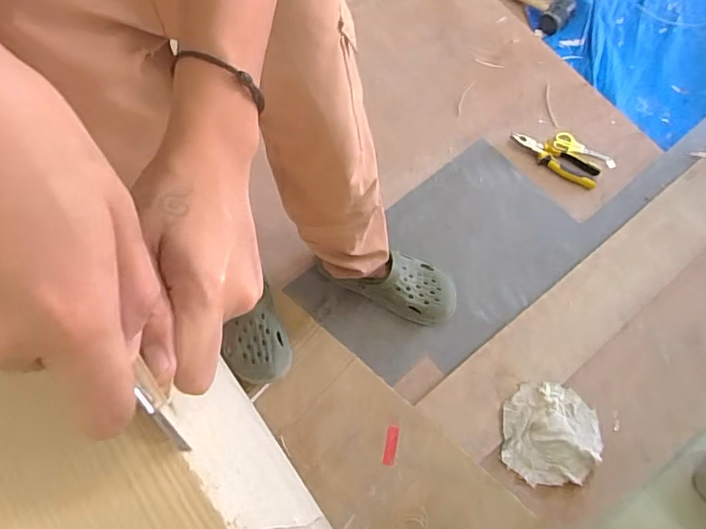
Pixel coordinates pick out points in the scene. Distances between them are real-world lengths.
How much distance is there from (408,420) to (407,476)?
92mm

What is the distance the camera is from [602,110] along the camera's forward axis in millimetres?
1258

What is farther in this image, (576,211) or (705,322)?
(576,211)

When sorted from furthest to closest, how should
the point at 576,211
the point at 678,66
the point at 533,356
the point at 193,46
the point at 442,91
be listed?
the point at 678,66 → the point at 442,91 → the point at 576,211 → the point at 533,356 → the point at 193,46

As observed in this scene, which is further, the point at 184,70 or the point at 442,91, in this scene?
the point at 442,91

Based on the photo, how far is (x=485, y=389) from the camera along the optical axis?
962 mm

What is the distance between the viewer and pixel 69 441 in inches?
7.37

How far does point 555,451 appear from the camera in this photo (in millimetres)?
916

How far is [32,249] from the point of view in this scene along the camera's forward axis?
0.465 ft

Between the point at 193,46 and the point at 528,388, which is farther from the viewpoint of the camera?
the point at 528,388

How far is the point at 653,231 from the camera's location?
1.105 m

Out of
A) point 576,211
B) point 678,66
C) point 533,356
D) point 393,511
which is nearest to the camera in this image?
point 393,511

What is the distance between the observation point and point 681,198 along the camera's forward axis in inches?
45.36

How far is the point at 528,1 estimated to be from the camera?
1.524 meters

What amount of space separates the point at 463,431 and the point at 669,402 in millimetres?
383

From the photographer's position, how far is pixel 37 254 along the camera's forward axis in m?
0.142

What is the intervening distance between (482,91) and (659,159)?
430mm

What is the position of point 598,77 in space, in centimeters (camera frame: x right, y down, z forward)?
(64.3, -48.9, 138.9)

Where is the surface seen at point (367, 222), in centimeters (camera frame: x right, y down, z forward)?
(2.5, -7.0, 88.6)

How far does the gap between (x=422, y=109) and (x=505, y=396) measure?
2.216ft

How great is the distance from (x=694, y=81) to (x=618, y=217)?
2.005 feet

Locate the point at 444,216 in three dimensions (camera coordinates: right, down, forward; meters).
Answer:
(0.196, -0.103, 1.140)

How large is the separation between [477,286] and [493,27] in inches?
28.57
